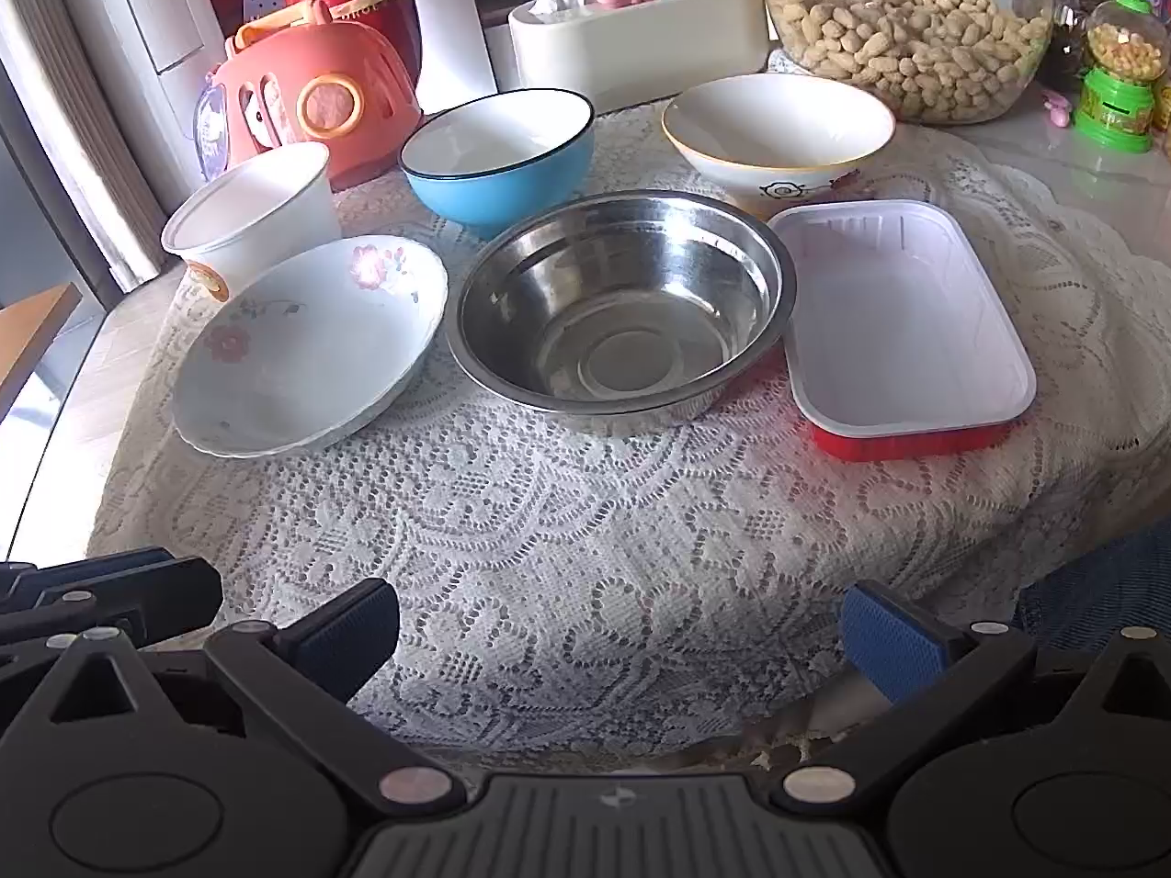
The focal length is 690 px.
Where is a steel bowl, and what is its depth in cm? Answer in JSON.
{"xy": [611, 315], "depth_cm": 39.2}
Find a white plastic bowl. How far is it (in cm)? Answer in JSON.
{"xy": [233, 249], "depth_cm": 40.8}
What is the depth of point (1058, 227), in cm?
41.2
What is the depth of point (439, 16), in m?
1.423
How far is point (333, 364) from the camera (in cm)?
40.8
